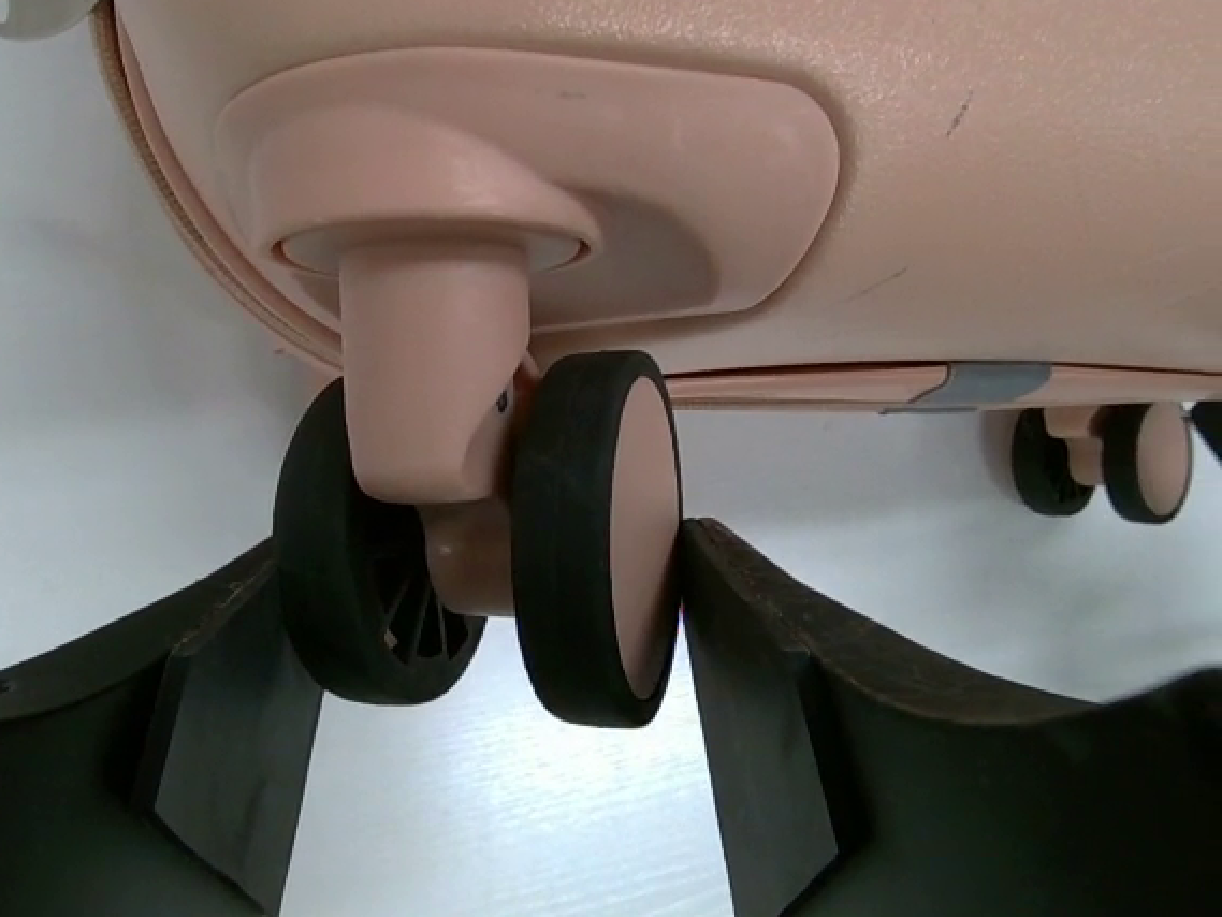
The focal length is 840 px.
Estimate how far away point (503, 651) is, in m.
0.31
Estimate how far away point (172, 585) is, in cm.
27.7
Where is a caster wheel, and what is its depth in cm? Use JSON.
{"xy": [370, 630], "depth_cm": 11.3}
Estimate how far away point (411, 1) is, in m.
0.08
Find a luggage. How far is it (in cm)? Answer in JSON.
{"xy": [557, 179], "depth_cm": 9.6}
